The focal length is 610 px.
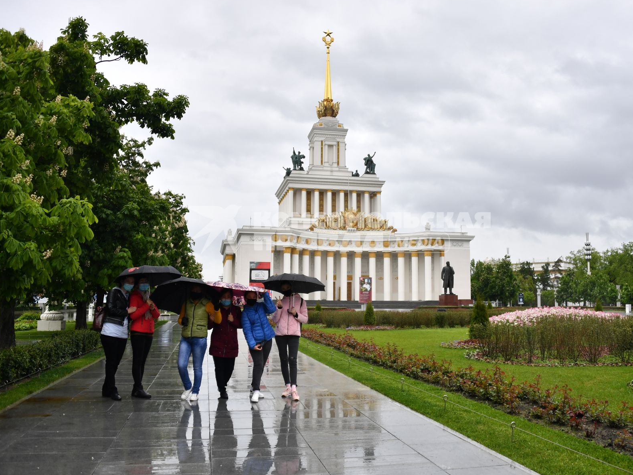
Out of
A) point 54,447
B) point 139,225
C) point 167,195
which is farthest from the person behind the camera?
point 167,195

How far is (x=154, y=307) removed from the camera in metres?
11.2

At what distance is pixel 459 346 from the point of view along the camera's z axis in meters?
21.7

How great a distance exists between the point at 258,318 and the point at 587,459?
6.00 metres

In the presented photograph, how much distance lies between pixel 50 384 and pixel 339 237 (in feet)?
210

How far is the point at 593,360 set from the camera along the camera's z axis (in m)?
16.2

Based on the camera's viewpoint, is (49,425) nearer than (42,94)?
Yes

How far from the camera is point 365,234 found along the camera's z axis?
7659cm

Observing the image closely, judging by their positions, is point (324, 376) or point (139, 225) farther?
point (139, 225)

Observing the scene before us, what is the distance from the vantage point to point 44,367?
14.8m

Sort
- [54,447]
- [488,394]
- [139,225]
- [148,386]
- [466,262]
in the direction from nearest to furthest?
[54,447] → [488,394] → [148,386] → [139,225] → [466,262]

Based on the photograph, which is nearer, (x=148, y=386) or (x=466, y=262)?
(x=148, y=386)

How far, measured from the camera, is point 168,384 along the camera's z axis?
1293 centimetres

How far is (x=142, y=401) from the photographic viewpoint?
35.5ft

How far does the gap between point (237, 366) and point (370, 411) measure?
761cm

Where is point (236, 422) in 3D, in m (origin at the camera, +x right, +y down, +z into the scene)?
(-1.16, 2.69, 9.02)

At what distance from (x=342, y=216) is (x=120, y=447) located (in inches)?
2844

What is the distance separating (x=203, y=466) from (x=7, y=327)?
12.1 m

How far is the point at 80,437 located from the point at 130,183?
14.7 m

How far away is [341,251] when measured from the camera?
249 ft

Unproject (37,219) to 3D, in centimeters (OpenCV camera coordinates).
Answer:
(-424, -27, 950)

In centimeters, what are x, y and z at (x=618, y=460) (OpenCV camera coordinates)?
(347, 256, 697)

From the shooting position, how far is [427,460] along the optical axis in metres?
6.78
